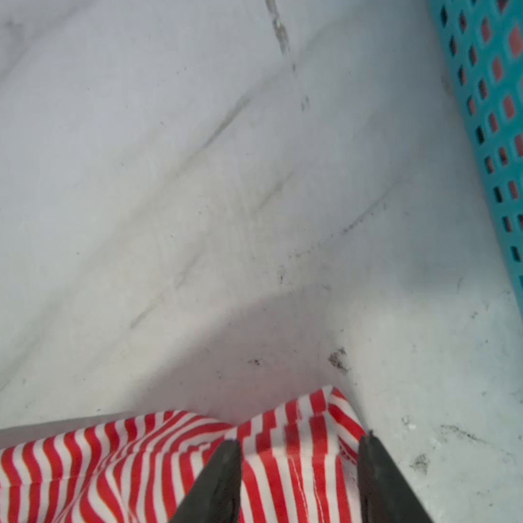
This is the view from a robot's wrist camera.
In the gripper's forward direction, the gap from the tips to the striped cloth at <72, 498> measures 0.026m.
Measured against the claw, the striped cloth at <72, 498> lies left.
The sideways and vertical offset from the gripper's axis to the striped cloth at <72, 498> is 0.103m left and 0.064m down.
